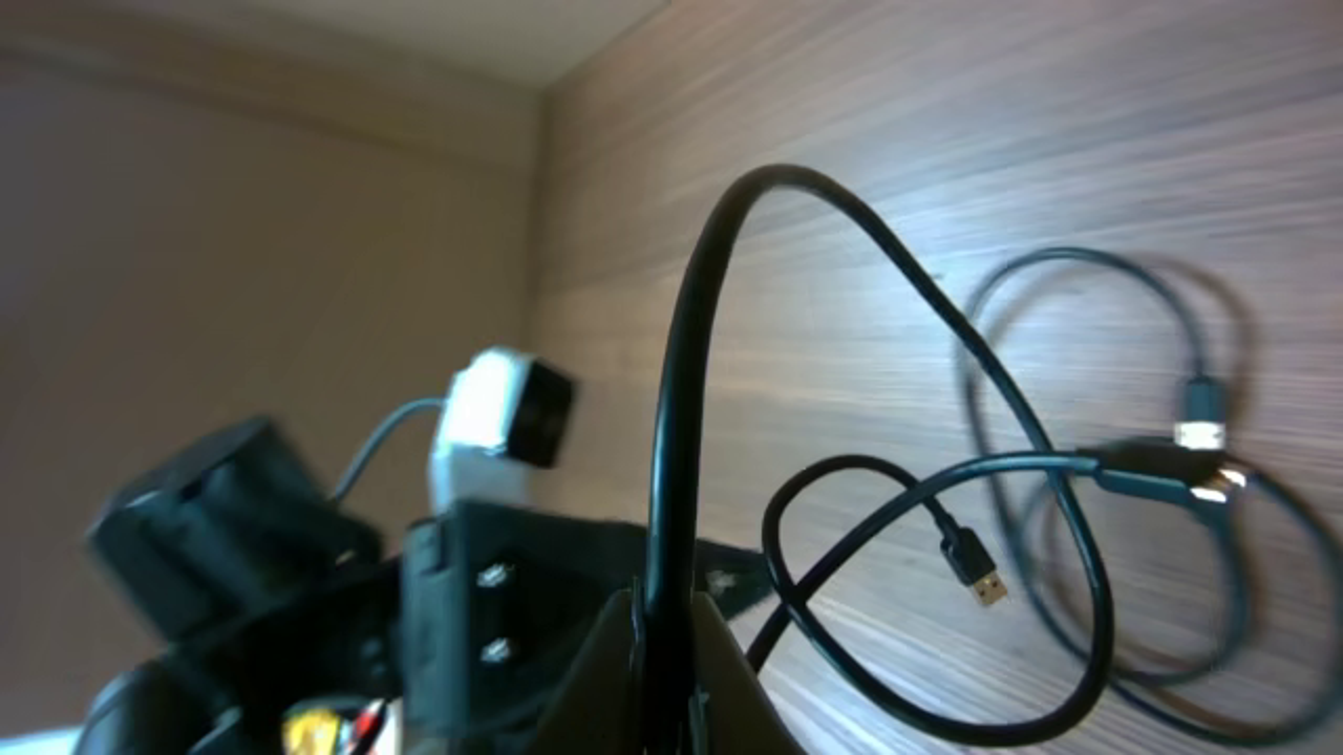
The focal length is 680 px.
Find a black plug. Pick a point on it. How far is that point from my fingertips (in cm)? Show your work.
Where the fingertips would meet: at (663, 625), depth: about 9.5 cm
Black plug: at (968, 546), depth: about 38.1 cm
Forward = object depth - fingertip depth = 38.1 - 9.5 = 28.6 cm
Right of the fingertips: about 17.1 cm
Down from the fingertips: about 6.1 cm
Total distance = sqrt(forward^2 + right^2 + down^2) = sqrt(28.6^2 + 17.1^2 + 6.1^2) = 33.9 cm
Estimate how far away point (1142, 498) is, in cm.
31.9
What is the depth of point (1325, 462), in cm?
27.4
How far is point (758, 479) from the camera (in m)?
0.545
